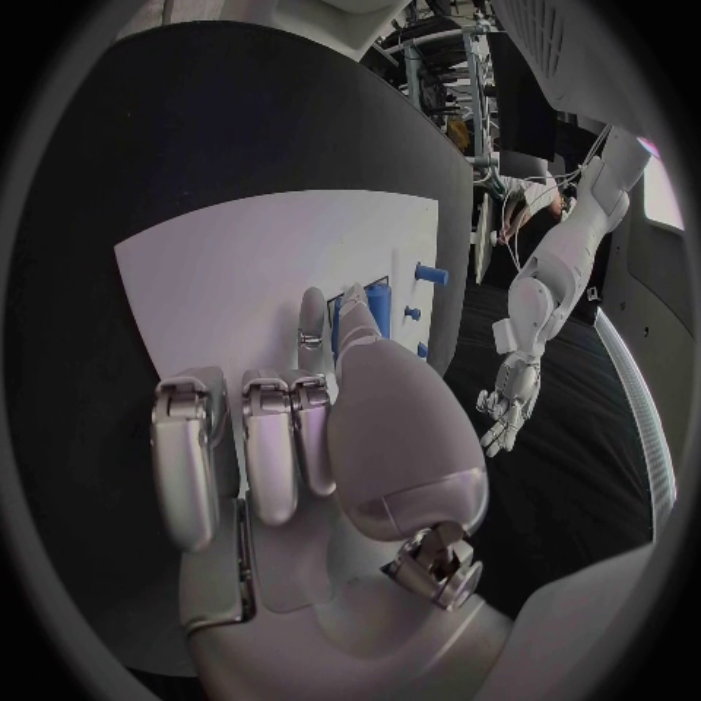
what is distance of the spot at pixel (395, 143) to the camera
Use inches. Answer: Around 6.9 inches.
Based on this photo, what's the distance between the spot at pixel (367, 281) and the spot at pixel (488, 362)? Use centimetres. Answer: Around 147.2 centimetres.
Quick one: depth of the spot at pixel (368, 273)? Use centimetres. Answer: Around 18.9 centimetres.
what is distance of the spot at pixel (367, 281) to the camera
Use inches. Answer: Around 7.5 inches.
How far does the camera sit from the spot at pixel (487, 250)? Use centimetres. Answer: Around 146.1 centimetres.
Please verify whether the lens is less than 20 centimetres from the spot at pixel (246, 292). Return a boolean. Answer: True
